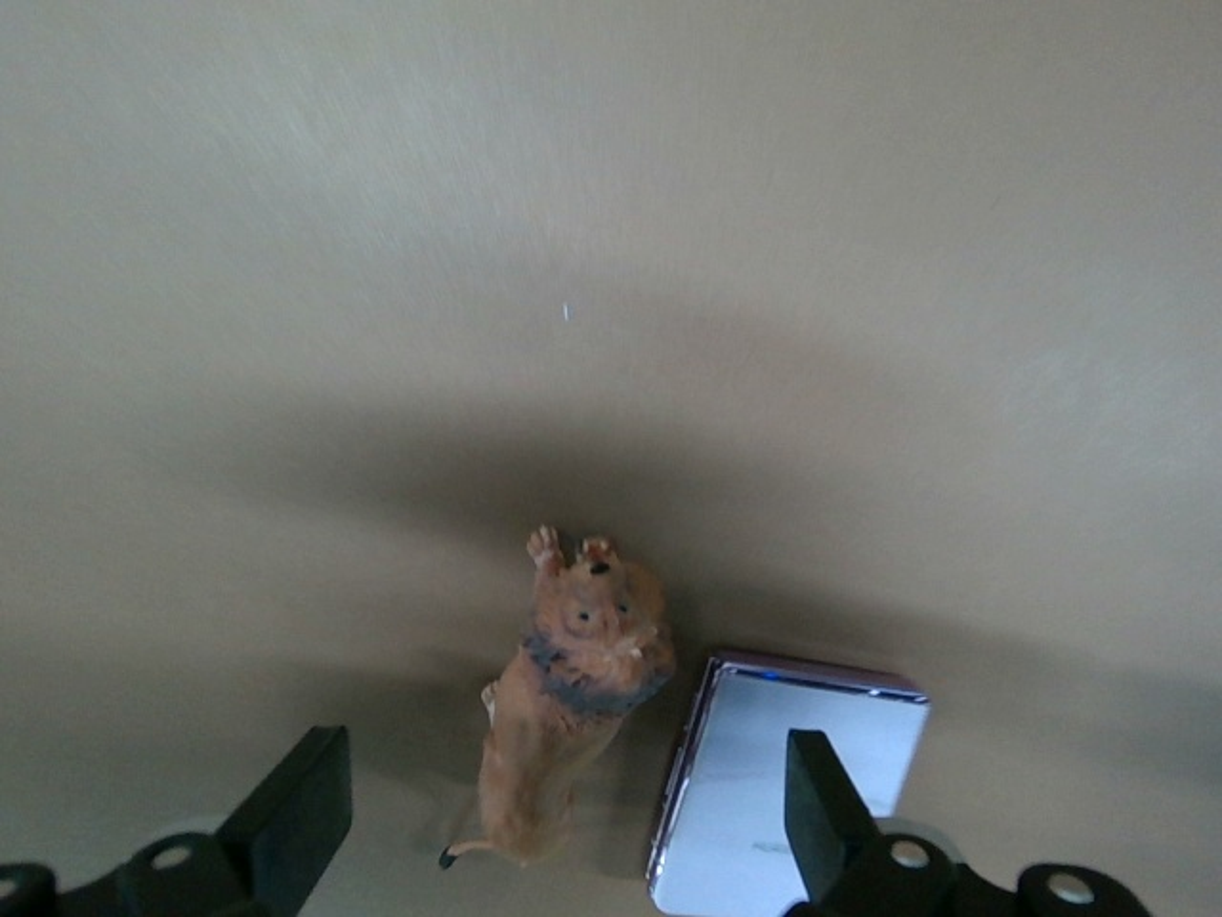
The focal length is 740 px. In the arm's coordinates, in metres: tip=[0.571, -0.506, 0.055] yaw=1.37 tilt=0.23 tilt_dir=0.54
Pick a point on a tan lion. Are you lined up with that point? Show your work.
Tan lion: at (596, 654)
Where the gripper would land: (565, 717)
Offset right in the picture ≈ 0.006 m
Offset up in the picture ≈ 0.020 m
Picture right, in the arm's axes = (cos(yaw), sin(yaw)) = (cos(1.37), sin(1.37)) = (0.199, 0.980)
Picture up, in the arm's axes = (-sin(yaw), cos(yaw)) = (-0.980, 0.199)
Move = offset right × picture right + offset up × picture up = 0.006 × (0.199, 0.980) + 0.020 × (-0.980, 0.199) = (-0.018, 0.010) m
Goal = tip + move = (0.571, -0.506) + (-0.018, 0.010) = (0.553, -0.496) m
Distance to move = √((-0.018)² + 0.010²) = 0.021 m
Lined up (within 0.02 m)? 0.021 ≥ 0.02, so no
